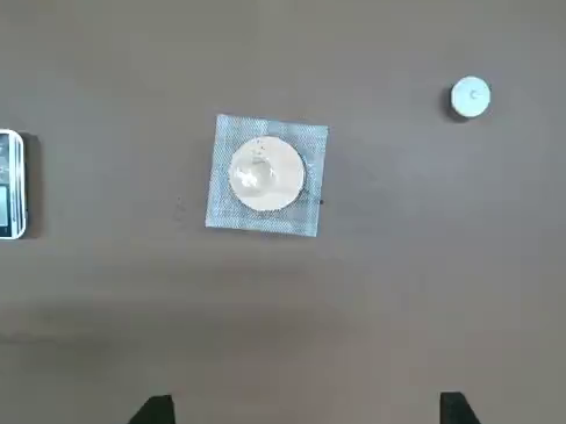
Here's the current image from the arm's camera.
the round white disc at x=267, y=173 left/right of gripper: Left
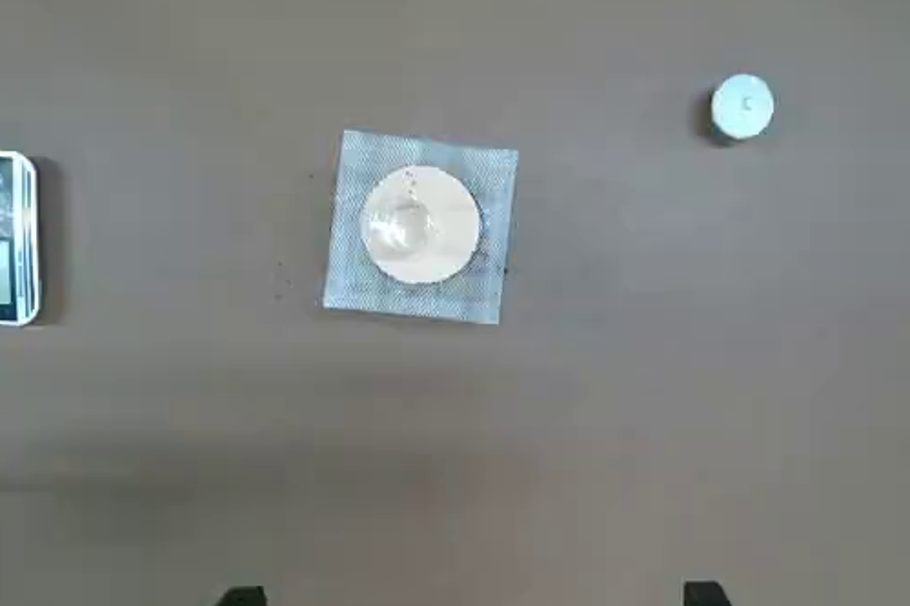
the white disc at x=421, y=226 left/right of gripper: Left
